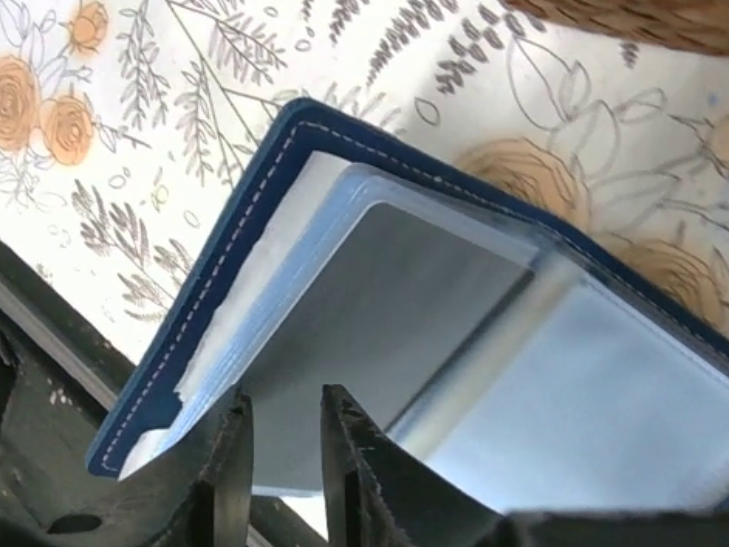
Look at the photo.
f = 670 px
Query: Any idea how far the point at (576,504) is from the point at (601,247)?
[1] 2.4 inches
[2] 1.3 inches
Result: 1
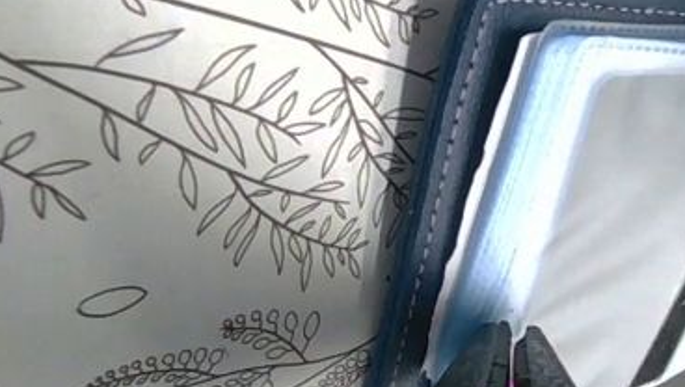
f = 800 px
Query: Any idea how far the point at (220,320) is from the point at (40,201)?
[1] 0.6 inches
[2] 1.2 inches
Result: 2
